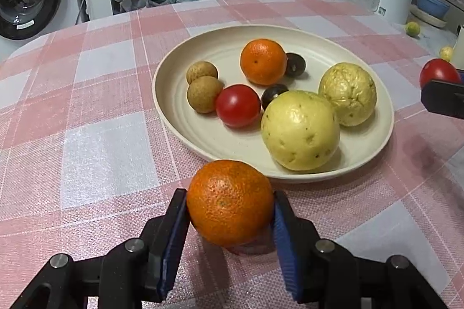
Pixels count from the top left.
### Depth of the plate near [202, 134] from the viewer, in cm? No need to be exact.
It's about 19 cm away.

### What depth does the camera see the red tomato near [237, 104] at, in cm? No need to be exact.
17 cm from the camera.

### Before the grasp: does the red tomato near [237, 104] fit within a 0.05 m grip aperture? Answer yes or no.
Yes

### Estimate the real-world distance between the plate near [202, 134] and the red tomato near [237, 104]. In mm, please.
My estimate is 34 mm.

